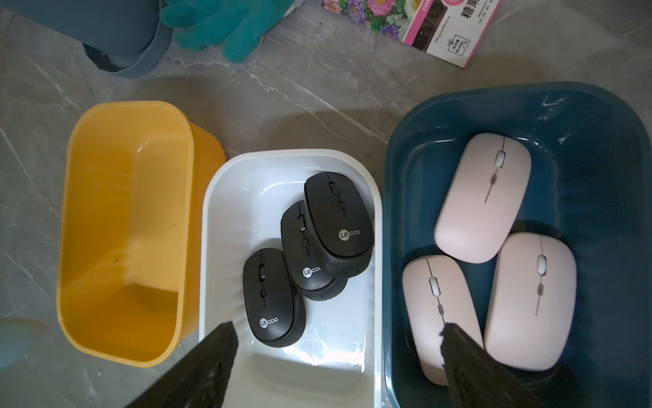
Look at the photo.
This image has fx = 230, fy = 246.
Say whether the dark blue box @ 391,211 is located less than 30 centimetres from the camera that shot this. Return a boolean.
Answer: true
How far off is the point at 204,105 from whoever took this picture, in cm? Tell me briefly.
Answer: 29.2 centimetres, roughly.
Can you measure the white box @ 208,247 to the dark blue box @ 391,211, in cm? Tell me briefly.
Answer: My estimate is 16.7 centimetres.
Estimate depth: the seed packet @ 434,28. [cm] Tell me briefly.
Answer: About 23.9 centimetres.
